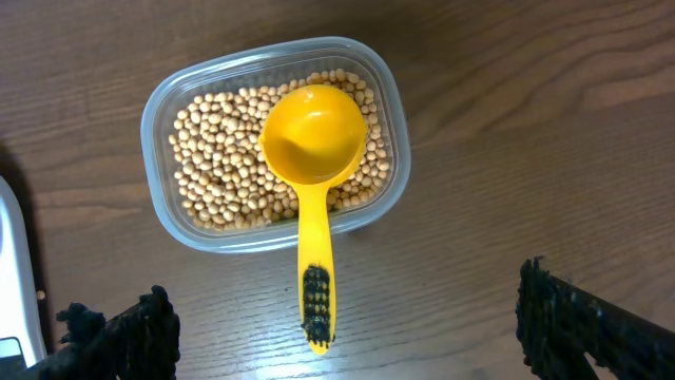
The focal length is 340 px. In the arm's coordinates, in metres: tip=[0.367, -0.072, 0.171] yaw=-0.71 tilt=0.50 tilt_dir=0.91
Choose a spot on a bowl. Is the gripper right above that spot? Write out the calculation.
Bowl: pixel (275, 63)
Where the gripper would land: (342, 246)
Error right in the picture ≈ -0.041 m
Error up in the picture ≈ 0.121 m
Picture right, in the arm's axes = (cos(yaw), sin(yaw)) = (cos(-0.71), sin(-0.71)) = (0.758, -0.652)
Picture up, in the arm's axes = (-sin(yaw), cos(yaw)) = (0.652, 0.758)
Move = error right × picture right + error up × picture up = -0.041 × (0.758, -0.652) + 0.121 × (0.652, 0.758) = (0.048, 0.118) m
Target = tip + move = (0.367, -0.072) + (0.048, 0.118) = (0.415, 0.046) m
Distance to move = √(0.048² + 0.118²) = 0.127 m
Lined up (within 0.02 m)? 0.127 ≥ 0.02, so no
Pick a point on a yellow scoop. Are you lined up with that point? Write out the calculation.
Yellow scoop: pixel (312, 137)
Where the gripper would land: (342, 246)
Error right in the picture ≈ -0.018 m
Error up in the picture ≈ 0.077 m
Picture right, in the arm's axes = (cos(yaw), sin(yaw)) = (cos(-0.71), sin(-0.71)) = (0.758, -0.652)
Picture up, in the arm's axes = (-sin(yaw), cos(yaw)) = (0.652, 0.758)
Move = error right × picture right + error up × picture up = -0.018 × (0.758, -0.652) + 0.077 × (0.652, 0.758) = (0.037, 0.070) m
Target = tip + move = (0.367, -0.072) + (0.037, 0.070) = (0.404, -0.002) m
Distance to move = √(0.037² + 0.070²) = 0.079 m
Lined up (within 0.02 m)? 0.079 ≥ 0.02, so no
